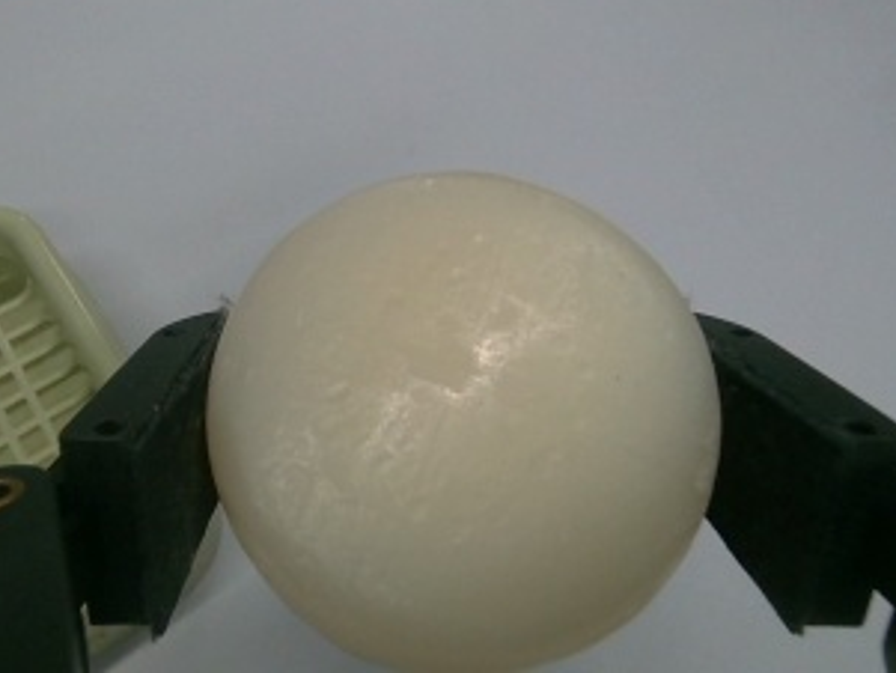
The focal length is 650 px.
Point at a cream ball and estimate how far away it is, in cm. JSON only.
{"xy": [462, 403], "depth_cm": 6.9}
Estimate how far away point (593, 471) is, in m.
0.07
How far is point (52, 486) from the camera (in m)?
0.07
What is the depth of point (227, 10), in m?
0.29
